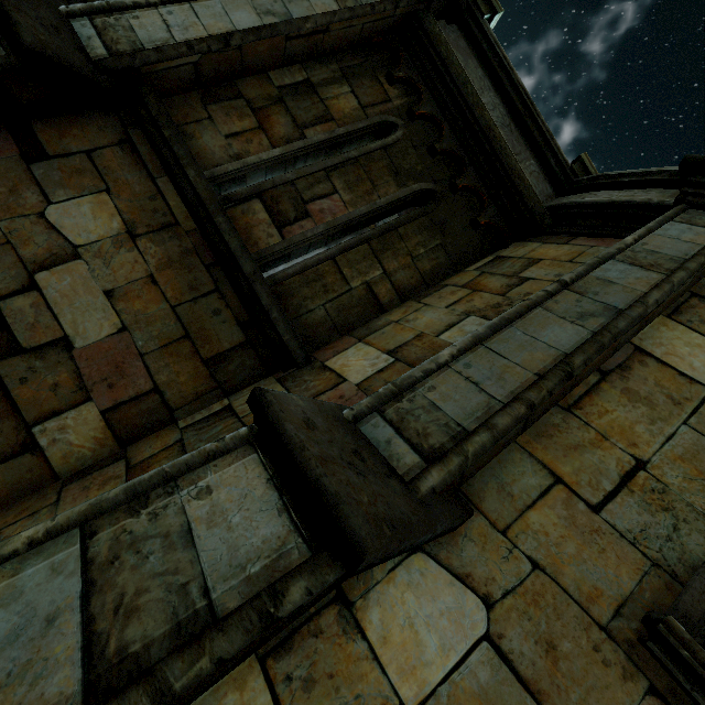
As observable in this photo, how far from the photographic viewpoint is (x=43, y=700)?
1087mm

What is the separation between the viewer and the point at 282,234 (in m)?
3.77

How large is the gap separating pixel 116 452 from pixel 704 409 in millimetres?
4214

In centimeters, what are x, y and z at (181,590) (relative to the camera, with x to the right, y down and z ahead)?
(-63, 88, 130)

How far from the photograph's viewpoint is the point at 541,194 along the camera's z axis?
188 inches

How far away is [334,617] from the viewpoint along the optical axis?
1.64 metres

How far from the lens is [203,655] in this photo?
113 centimetres

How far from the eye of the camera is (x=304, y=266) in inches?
147

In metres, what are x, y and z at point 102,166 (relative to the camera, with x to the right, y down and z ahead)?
(-2.32, -1.73, 3.28)

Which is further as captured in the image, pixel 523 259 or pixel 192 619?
pixel 523 259

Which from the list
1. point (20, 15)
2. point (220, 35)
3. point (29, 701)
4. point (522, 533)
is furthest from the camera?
point (220, 35)

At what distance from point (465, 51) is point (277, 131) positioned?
3030 millimetres

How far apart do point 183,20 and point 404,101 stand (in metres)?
2.56

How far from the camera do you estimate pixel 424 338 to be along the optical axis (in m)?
3.19

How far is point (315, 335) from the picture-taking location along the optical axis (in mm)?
3688

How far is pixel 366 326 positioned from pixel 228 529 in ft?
8.51

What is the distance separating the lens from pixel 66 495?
2.53 metres

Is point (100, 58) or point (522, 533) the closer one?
point (522, 533)

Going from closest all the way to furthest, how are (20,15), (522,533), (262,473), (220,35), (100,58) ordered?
1. (262,473)
2. (522,533)
3. (20,15)
4. (100,58)
5. (220,35)

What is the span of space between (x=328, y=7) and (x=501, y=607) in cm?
557

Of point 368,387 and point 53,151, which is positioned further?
point 53,151

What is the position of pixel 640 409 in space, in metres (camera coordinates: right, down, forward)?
(1.85, 0.36, 2.26)

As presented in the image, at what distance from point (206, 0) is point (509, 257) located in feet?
13.5
